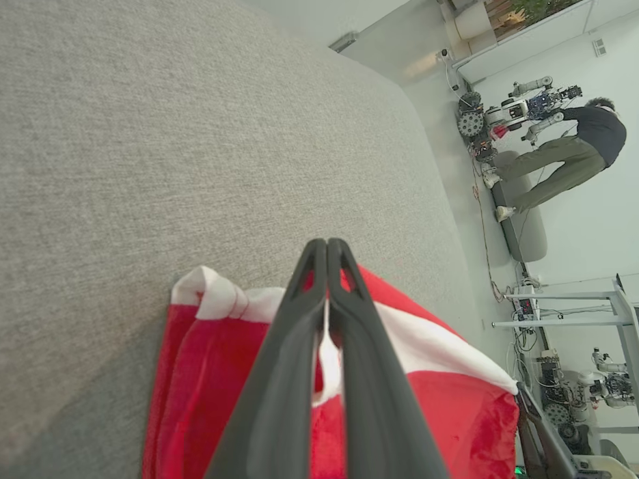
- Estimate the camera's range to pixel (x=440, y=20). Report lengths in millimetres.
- 3759 millimetres
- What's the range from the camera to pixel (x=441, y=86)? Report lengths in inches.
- 122.0 inches
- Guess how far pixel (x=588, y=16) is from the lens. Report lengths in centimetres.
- 288.3 centimetres
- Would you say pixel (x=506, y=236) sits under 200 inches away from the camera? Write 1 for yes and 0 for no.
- 1
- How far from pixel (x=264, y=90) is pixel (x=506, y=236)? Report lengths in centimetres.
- 375.3 centimetres
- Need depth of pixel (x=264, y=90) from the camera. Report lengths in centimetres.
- 20.8 centimetres
